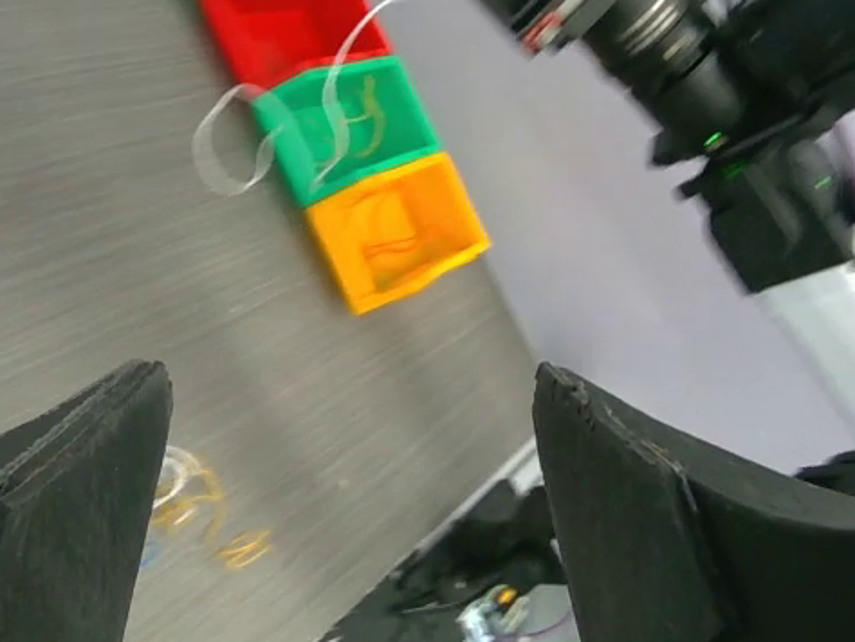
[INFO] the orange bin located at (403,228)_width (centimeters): 12.3
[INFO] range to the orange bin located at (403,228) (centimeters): 82.4
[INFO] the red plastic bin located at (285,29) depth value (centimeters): 80.7
